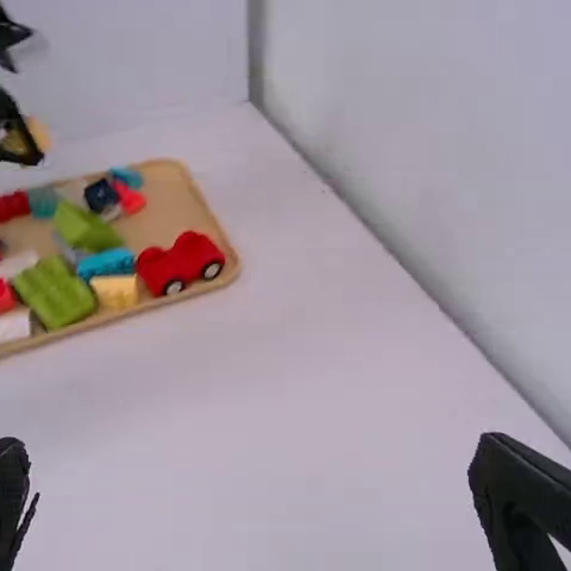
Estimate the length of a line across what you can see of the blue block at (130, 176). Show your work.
True span: about 4.4 cm
Endpoints: (115, 167), (143, 185)
Span in pixels = sqrt((143 - 115)^2 + (185 - 167)^2) = 33 px
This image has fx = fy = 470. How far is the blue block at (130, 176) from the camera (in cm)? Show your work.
Distance = focal length * true span / span in pixels = 470 * 4.4 / 33 = 62.7 cm
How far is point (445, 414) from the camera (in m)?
0.43
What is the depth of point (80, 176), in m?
0.68
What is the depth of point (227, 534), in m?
0.36
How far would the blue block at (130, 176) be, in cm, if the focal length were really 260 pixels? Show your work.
Distance = focal length * true span / span in pixels = 260 * 4.4 / 33 = 34.7 cm
